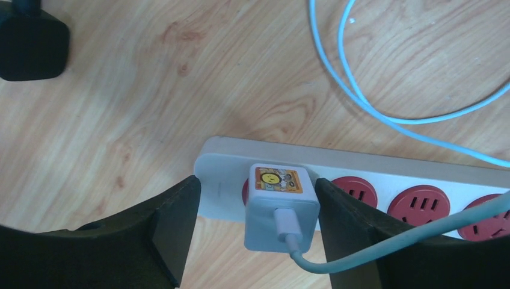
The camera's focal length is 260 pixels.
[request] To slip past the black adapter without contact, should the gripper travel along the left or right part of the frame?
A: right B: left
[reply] A
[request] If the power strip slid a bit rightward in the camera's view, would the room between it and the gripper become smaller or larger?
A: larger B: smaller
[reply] A
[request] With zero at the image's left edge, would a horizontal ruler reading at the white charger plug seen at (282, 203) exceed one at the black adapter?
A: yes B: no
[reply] A
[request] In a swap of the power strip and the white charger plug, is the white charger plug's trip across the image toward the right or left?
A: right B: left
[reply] A
